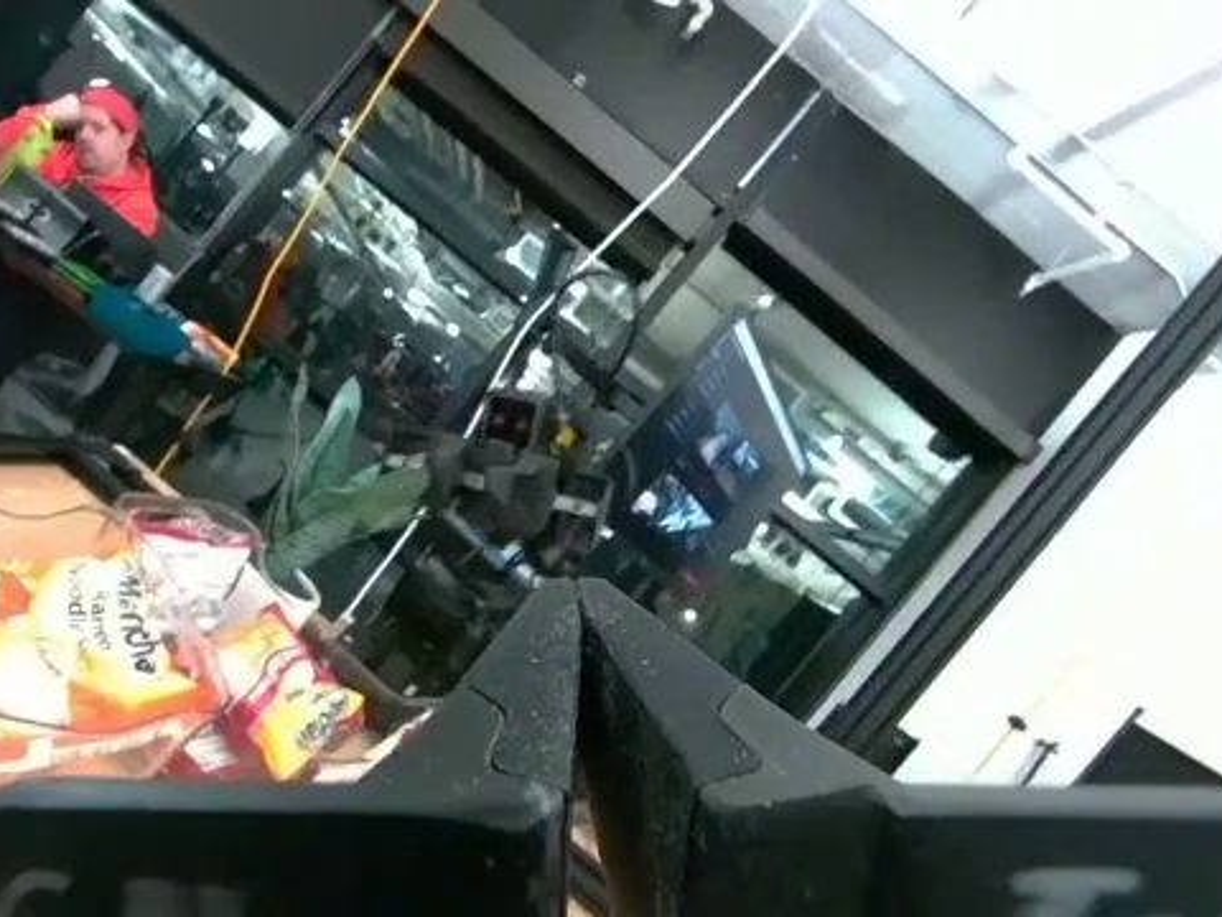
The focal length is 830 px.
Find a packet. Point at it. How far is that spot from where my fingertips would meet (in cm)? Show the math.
Where the fingertips would meet: at (567, 612), depth ≈ 11.0 cm
Packet: at (294, 709), depth ≈ 50.2 cm
Forward = object depth - fingertip depth = 50.2 - 11.0 = 39.2 cm
Right of the fingertips ≈ -13.0 cm
Down from the fingertips ≈ 12.8 cm
Distance = √(forward² + right² + down²) = √(39.2² + (-13.0)² + 12.8²) = 43.2 cm
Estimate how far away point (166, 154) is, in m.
3.576
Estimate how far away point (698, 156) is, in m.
3.717
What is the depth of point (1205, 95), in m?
2.931
